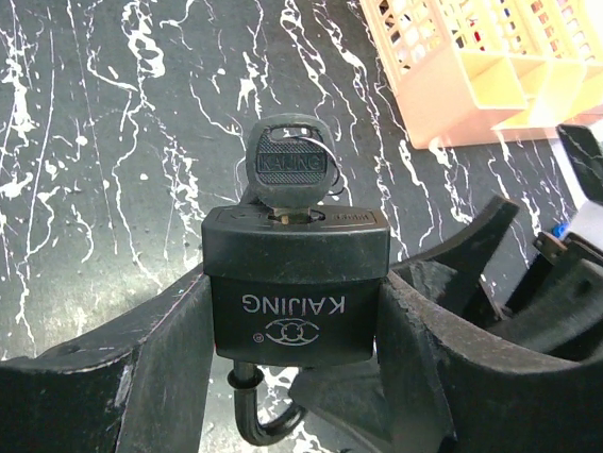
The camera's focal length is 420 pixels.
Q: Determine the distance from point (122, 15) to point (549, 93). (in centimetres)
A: approx 49.9cm
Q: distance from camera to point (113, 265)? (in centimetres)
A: It's 28.1cm away.
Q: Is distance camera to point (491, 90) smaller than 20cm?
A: no
